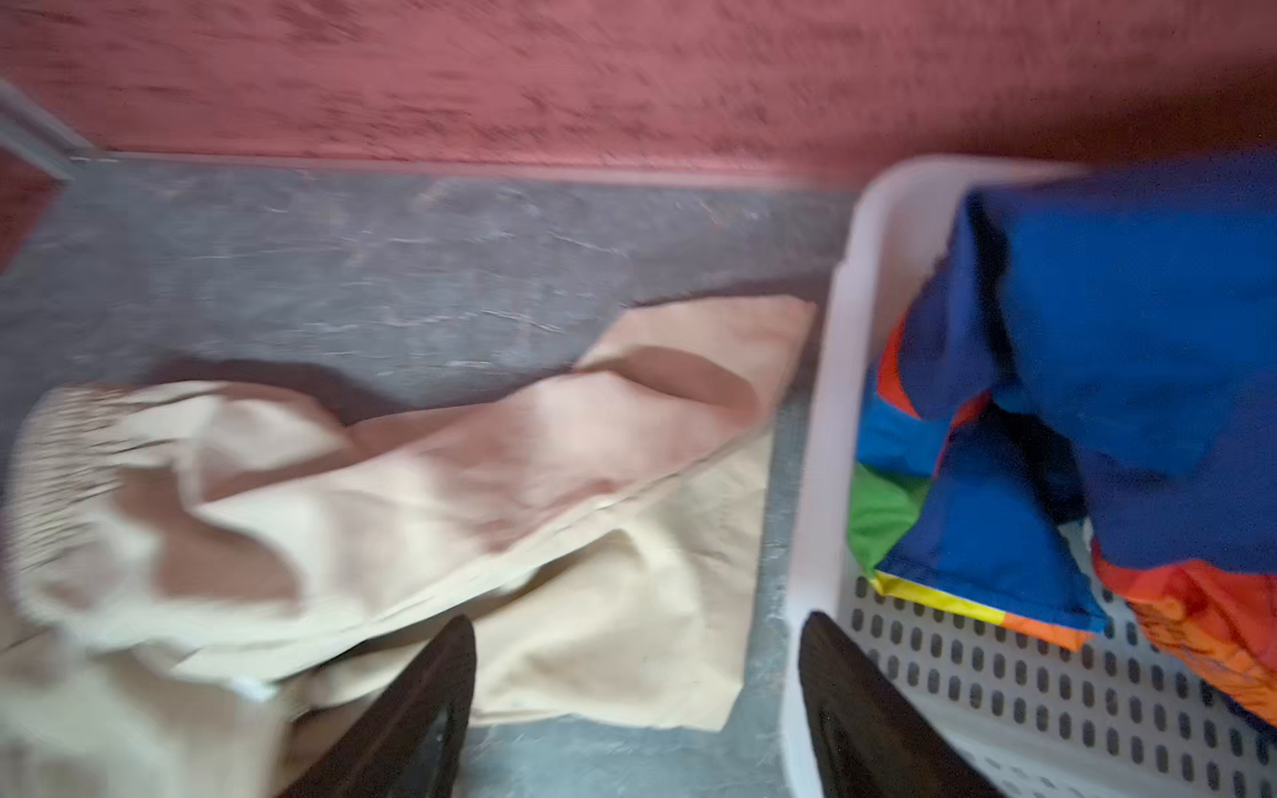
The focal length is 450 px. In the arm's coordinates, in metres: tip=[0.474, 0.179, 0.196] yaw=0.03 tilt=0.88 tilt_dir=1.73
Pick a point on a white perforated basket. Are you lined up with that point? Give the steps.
White perforated basket: pixel (1101, 721)
Spot straight below the gripper: (675, 612)
Error right in the picture: about 0.196 m
Error up in the picture: about -0.045 m
Picture right, in the arm's axes = (cos(yaw), sin(yaw)) = (cos(0.03), sin(0.03)) = (1.000, 0.030)
Picture up, in the arm's axes = (-sin(yaw), cos(yaw)) = (-0.030, 1.000)
Move = error right * picture right + error up * picture up = 0.196 * (1.000, 0.030) + (-0.045) * (-0.030, 1.000) = (0.197, -0.039) m
New position = tip + move = (0.474, 0.179) + (0.197, -0.039) = (0.671, 0.140) m
Length of the move = sqrt(0.197^2 + (-0.039)^2) = 0.201 m
Lined up (within 0.02 m)? 0.201 >= 0.02, so no
